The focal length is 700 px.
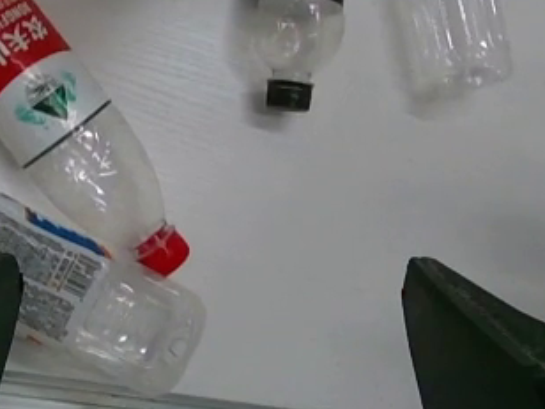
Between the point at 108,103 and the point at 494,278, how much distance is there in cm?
35.0

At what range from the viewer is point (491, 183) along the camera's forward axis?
574 mm

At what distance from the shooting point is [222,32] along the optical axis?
0.472 meters

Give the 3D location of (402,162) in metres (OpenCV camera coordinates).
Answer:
(0.099, -0.033, 0.537)

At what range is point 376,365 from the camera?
0.526 m

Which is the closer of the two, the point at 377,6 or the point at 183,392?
the point at 183,392

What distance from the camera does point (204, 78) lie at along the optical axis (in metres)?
0.466

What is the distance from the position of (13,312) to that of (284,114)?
362mm

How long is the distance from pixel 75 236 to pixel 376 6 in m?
0.293

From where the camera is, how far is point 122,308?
380 mm

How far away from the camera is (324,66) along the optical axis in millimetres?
472

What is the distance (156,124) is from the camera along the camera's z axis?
45.2 cm

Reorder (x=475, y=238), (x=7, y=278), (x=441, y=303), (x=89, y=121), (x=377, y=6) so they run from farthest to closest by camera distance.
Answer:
(x=475, y=238)
(x=377, y=6)
(x=89, y=121)
(x=7, y=278)
(x=441, y=303)

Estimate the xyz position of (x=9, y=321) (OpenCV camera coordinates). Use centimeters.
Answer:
(-5.6, 2.5, 14.5)

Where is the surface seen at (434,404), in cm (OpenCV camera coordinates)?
(3.0, 3.7, 12.9)

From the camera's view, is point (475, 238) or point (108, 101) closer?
point (108, 101)

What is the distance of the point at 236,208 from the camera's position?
0.476 meters

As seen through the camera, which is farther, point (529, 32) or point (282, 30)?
point (529, 32)

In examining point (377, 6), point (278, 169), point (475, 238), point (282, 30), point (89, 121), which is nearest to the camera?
point (89, 121)

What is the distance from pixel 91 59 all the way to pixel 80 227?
11.0 cm

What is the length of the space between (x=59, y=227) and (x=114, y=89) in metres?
0.111

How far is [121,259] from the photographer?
0.389 metres

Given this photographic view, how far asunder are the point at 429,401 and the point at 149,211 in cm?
30.1
